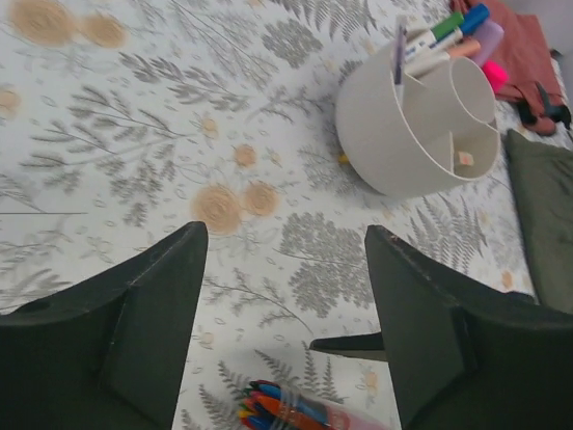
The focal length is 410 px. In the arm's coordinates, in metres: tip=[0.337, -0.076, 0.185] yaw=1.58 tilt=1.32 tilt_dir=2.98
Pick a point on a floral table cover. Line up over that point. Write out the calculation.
Floral table cover: at (157, 72)
Where the gripper would land: (155, 287)
Error right in the picture ≈ -0.022 m
Error up in the picture ≈ 0.163 m
Picture right, in the arm's axes = (cos(yaw), sin(yaw)) = (cos(1.58), sin(1.58)) = (-0.009, 1.000)
Picture up, in the arm's axes = (-sin(yaw), cos(yaw)) = (-1.000, -0.009)
Move = error right × picture right + error up × picture up = -0.022 × (-0.009, 1.000) + 0.163 × (-1.000, -0.009) = (-0.163, -0.023) m
Goal = tip + move = (0.337, -0.076) + (-0.163, -0.023) = (0.174, -0.099) m
Distance to move = √((-0.163)² + (-0.023)²) = 0.165 m
Lined up before the move (within 0.02 m)? 0.165 ≥ 0.02, so no
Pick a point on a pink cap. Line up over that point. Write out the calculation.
Pink cap: at (496, 74)
Where the gripper would land: (155, 287)
Error right in the picture ≈ 0.237 m
Error up in the picture ≈ 0.187 m
Picture right, in the arm's axes = (cos(yaw), sin(yaw)) = (cos(1.58), sin(1.58)) = (-0.009, 1.000)
Picture up, in the arm's axes = (-sin(yaw), cos(yaw)) = (-1.000, -0.009)
Move = error right × picture right + error up × picture up = 0.237 × (-0.009, 1.000) + 0.187 × (-1.000, -0.009) = (-0.189, 0.235) m
Goal = tip + move = (0.337, -0.076) + (-0.189, 0.235) = (0.148, 0.159) m
Distance to move = √((-0.189)² + 0.235²) = 0.302 m
Lined up before the move (within 0.02 m)? 0.302 ≥ 0.02, so no
